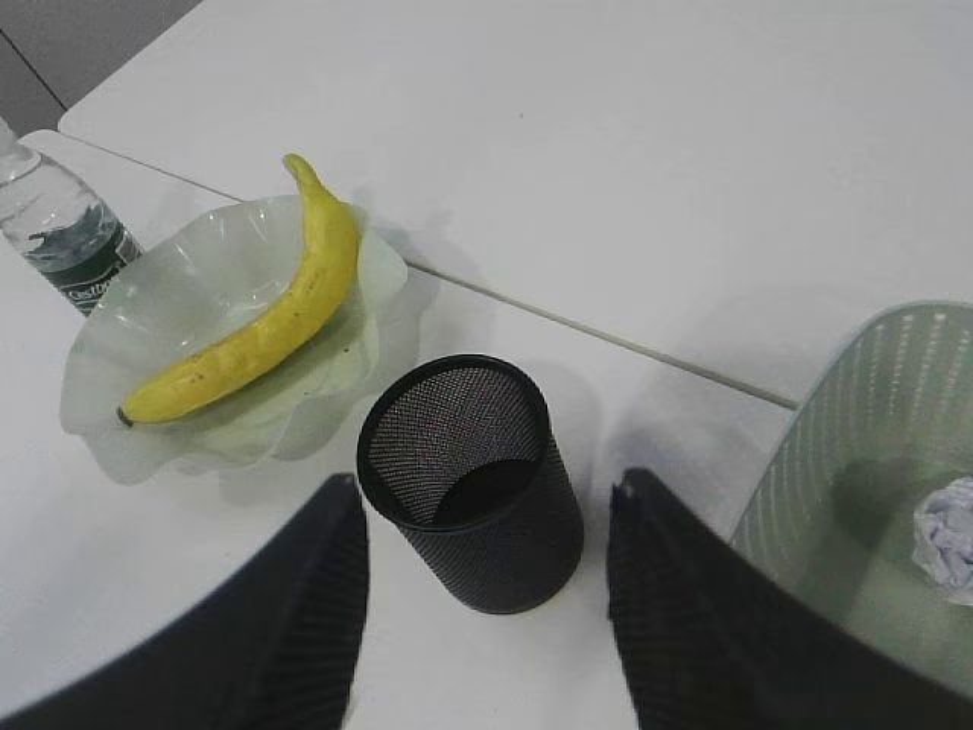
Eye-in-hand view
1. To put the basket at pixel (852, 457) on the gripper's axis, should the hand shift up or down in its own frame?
down
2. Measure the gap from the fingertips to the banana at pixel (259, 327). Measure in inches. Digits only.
14.9
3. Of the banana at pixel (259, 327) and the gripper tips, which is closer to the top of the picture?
the banana at pixel (259, 327)
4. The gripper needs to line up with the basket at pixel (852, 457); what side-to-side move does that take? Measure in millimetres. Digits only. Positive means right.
+176
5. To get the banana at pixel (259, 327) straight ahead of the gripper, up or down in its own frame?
down
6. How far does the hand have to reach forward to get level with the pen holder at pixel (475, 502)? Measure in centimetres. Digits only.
22.4
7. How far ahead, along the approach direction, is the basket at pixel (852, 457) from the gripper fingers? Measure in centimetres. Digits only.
19.3
